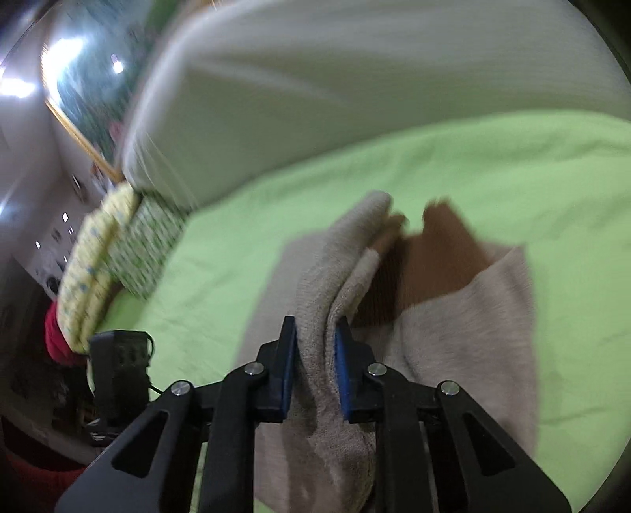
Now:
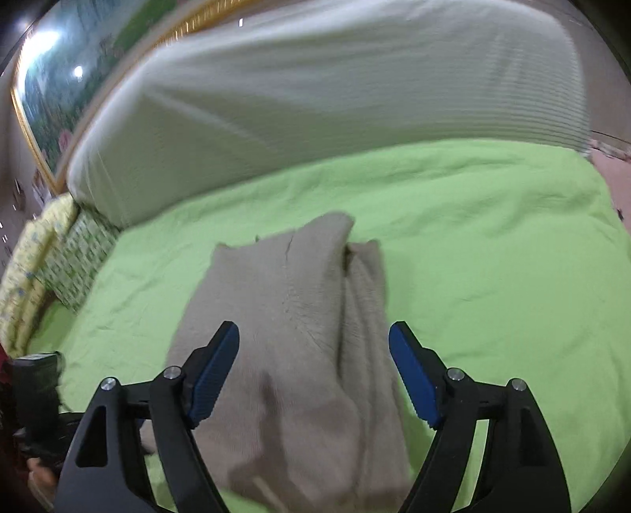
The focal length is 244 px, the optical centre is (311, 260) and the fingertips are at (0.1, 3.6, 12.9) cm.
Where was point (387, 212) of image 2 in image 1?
[521, 201]
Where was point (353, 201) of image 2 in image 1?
[477, 183]
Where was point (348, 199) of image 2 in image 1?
[471, 181]
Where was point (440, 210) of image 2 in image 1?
[581, 206]
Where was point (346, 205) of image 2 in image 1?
[468, 189]
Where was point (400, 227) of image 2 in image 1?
[543, 224]
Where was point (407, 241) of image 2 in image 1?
[547, 246]
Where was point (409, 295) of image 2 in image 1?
[548, 321]
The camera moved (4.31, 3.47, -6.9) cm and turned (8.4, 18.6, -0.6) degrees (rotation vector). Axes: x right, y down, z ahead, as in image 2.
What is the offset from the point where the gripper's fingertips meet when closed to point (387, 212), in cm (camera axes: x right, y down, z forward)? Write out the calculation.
Match in image 1: (521, 201)
Lens distortion: too large to triangulate
Depth by eye ≈ 28.8 cm
Right of the camera ≈ 9.4 cm
Down from the camera ≈ -6.0 cm
Offset = (right, down, depth) − fingertips = (9.4, -6.0, 28.8) − (0.1, 3.6, 12.9) = (9.3, -9.6, 15.9) cm
Between the fingers? no
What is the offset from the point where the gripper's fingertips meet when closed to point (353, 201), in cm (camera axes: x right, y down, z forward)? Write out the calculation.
Match in image 1: (477, 183)
Lens distortion: too large to triangulate
Depth by eye ≈ 32.5 cm
Right of the camera ≈ 5.7 cm
Down from the camera ≈ -8.2 cm
Offset = (right, down, depth) − fingertips = (5.7, -8.2, 32.5) − (0.1, 3.6, 12.9) = (5.6, -11.8, 19.6) cm
Between the fingers? no
